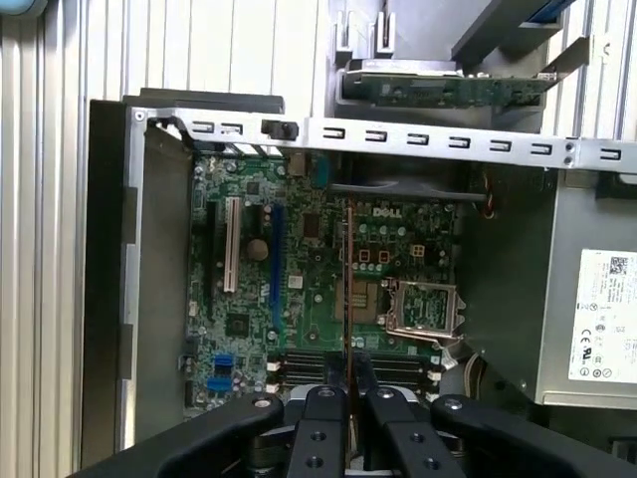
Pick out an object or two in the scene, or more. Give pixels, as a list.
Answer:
- ram [348, 290]

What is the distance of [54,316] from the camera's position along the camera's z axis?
0.38 meters

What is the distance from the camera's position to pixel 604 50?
0.25 m

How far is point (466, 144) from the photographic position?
0.679 feet

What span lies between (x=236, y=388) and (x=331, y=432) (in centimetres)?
30.2

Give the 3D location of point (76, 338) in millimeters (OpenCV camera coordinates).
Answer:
(-238, 93, 381)

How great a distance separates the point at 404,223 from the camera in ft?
1.20

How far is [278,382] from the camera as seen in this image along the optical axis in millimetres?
368

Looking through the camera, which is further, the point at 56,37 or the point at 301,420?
the point at 56,37

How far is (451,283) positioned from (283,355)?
0.17 metres

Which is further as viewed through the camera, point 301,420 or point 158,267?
point 158,267

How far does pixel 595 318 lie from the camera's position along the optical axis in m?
0.23

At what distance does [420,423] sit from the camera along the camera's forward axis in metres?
0.10

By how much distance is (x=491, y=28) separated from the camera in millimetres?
301

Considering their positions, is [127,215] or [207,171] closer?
[127,215]

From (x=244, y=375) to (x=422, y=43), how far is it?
1.162 ft

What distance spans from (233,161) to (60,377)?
272 mm

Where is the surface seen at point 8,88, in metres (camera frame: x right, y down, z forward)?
(-0.294, -0.146, 0.368)
